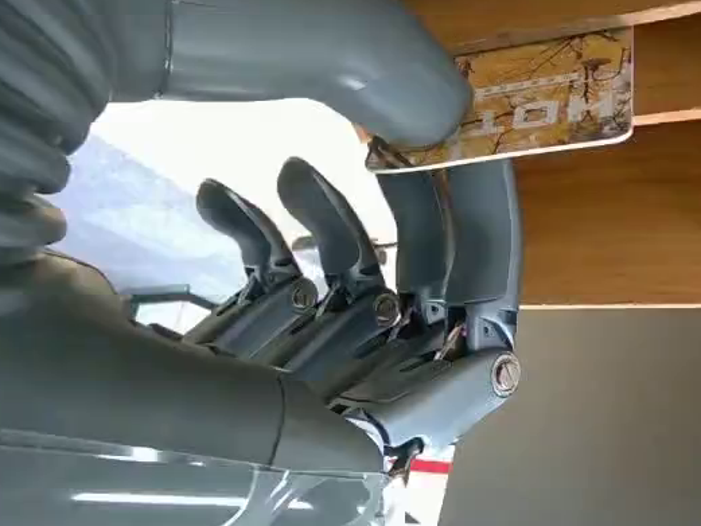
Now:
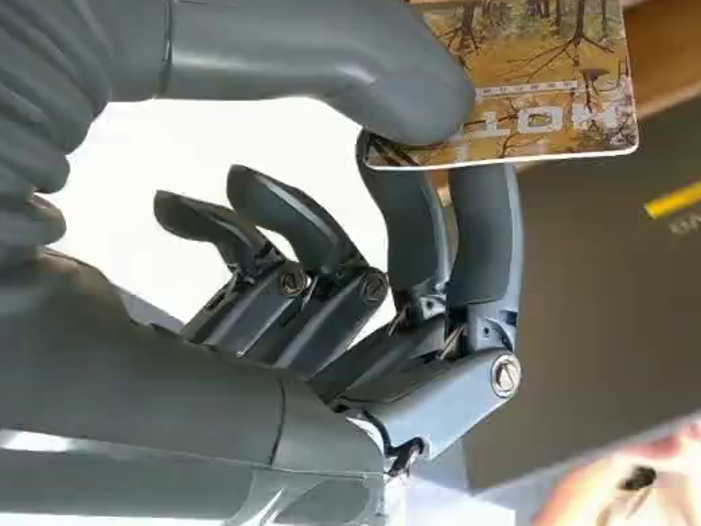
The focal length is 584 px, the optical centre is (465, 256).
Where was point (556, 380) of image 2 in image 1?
[557, 508]
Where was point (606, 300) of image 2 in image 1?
[655, 427]
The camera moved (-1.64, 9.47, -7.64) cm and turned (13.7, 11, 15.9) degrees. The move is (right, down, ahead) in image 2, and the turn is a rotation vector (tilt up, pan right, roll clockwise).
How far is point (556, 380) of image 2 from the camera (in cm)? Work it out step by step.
Match in image 1: (557, 508)
Lens distortion: small
Without the rotation = (557, 508) rotated by (-13.7, -11, -15.9) degrees = (544, 660)
Parallax in y = 660 − 380 = 280 px
Pixels from centre = 660 − 256 = 404 px
Depth = (focal length × move down − pixels from centre × move ahead) ÷ parallax = (584 × 9.47 − 404 × (-7.64)) ÷ 280 = (5530.48 − (-3086.56)) ÷ 280 = 8617.04 ÷ 280 = 30.8 cm
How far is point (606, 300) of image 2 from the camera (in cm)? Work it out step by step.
Match in image 1: (655, 427)
Lens distortion: small
Without the rotation = (655, 427) rotated by (-13.7, -11, -15.9) degrees = (610, 529)
Parallax in y = 529 − 300 = 229 px
Pixels from centre = 529 − 256 = 273 px
Depth = (focal length × move down − pixels from centre × move ahead) ÷ parallax = (584 × 9.47 − 273 × (-7.64)) ÷ 229 = (5530.48 − (-2085.72)) ÷ 229 = 7616.2 ÷ 229 = 33.3 cm
